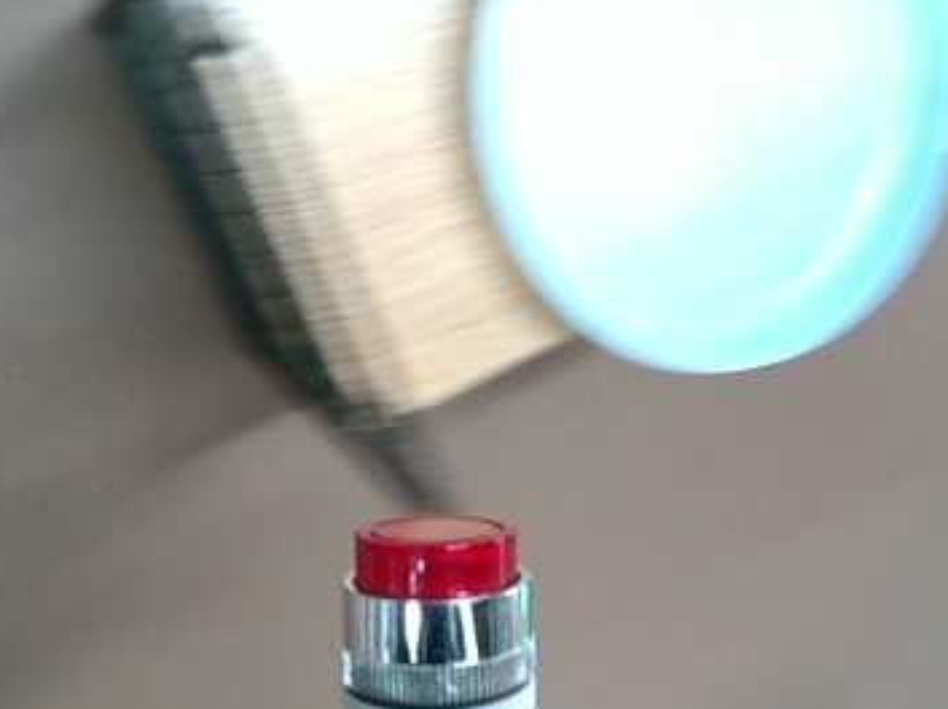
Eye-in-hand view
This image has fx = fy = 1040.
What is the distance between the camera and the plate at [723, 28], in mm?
347 mm
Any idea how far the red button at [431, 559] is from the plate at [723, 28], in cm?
26.8 cm
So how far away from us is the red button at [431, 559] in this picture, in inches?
5.5 in
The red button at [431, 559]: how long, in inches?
0.9 in
